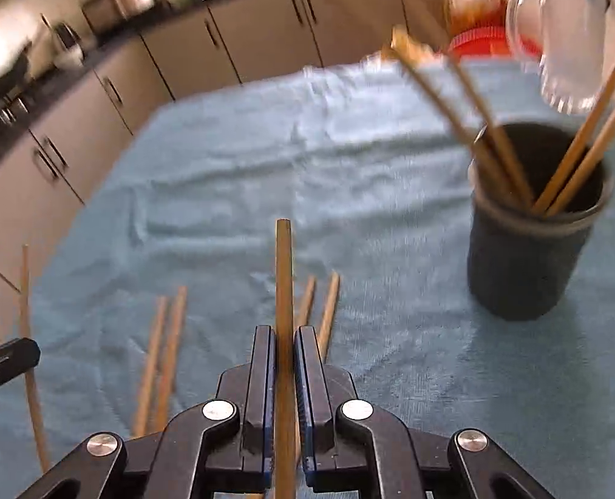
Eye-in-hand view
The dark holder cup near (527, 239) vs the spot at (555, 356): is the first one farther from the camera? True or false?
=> false
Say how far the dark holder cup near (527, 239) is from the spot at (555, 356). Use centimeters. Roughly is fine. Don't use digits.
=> nine centimetres
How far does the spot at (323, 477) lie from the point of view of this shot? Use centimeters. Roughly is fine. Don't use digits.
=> seven centimetres
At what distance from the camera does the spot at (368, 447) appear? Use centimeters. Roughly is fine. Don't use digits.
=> seven centimetres
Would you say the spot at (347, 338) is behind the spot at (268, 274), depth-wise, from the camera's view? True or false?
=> false
